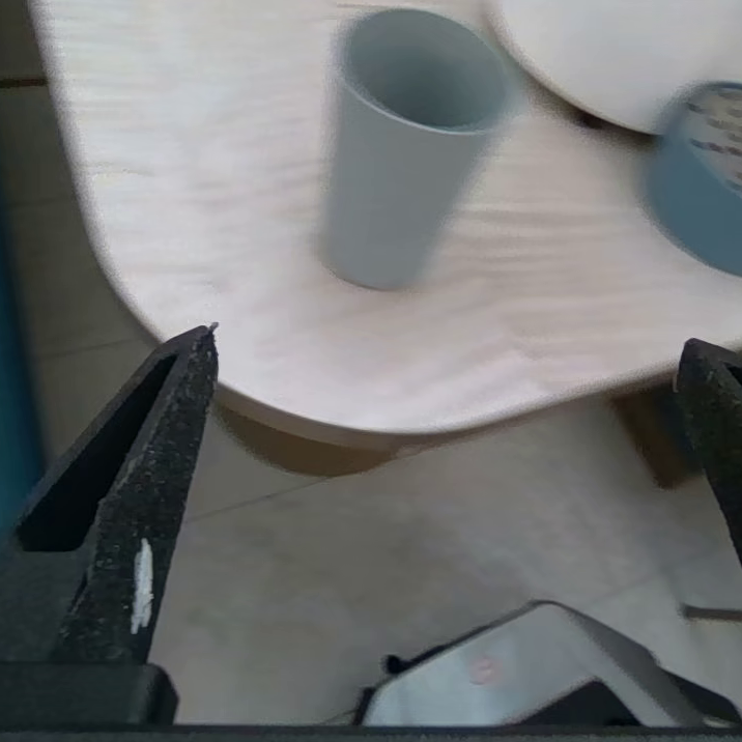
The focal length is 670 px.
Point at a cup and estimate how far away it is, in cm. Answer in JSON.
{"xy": [425, 87], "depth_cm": 30.2}
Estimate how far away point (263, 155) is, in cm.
38.3
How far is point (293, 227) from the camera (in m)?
0.362
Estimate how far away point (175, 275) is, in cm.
32.8
